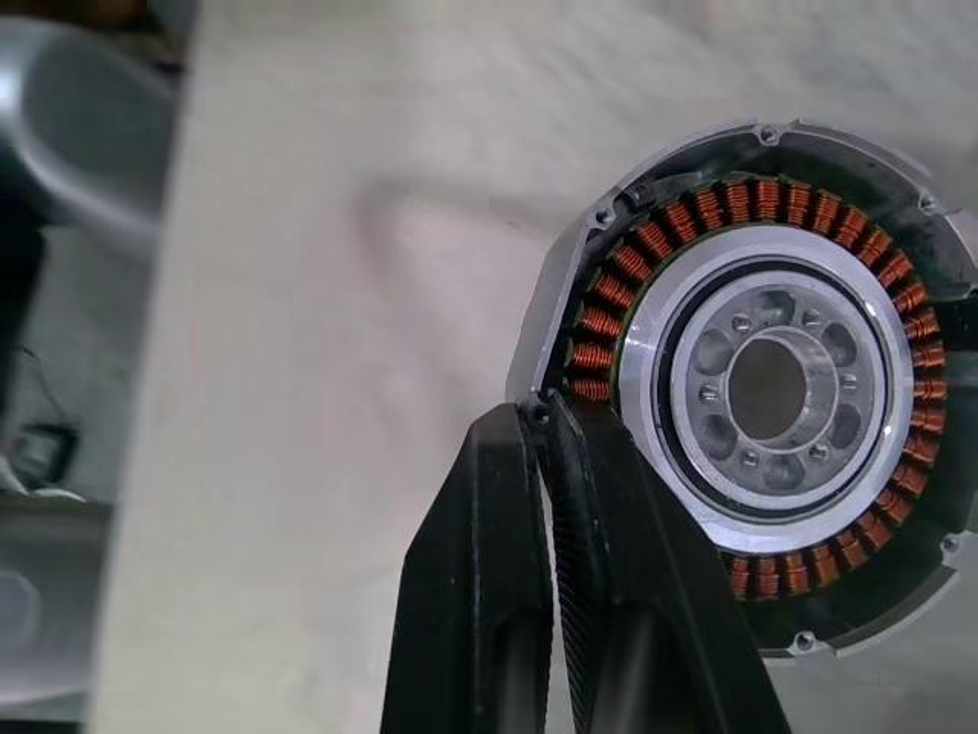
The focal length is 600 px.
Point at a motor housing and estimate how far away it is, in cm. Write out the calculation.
Pixel: (763, 392)
Edges: (618, 187), (968, 531)
Span in pixels = sqrt((968 - 618)^2 + (531 - 187)^2) = 491 px
True span: about 8.7 cm
Distance = focal length * true span / span in pixels = 600 * 8.7 / 491 = 10.6 cm
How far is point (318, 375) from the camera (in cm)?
15.5
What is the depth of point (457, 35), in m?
0.166
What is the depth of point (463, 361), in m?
0.156
